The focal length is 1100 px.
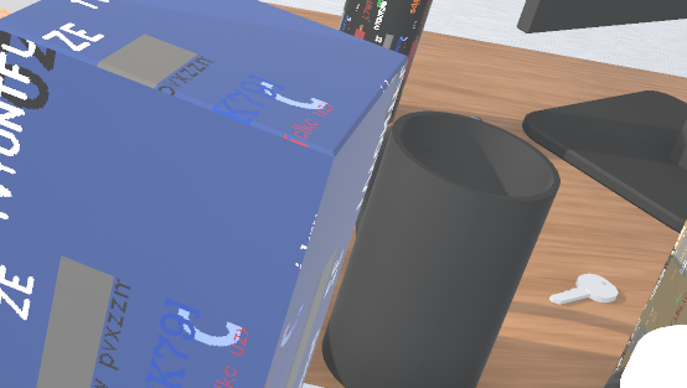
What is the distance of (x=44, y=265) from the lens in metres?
0.237

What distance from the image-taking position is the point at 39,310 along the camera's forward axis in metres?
0.242

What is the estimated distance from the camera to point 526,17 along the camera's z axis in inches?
22.55

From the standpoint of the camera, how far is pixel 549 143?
773 mm

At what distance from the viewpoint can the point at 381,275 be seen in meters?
0.454

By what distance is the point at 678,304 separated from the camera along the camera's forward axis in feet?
1.610

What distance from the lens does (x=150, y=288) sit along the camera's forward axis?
0.232 metres

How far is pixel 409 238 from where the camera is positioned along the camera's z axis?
1.443 feet
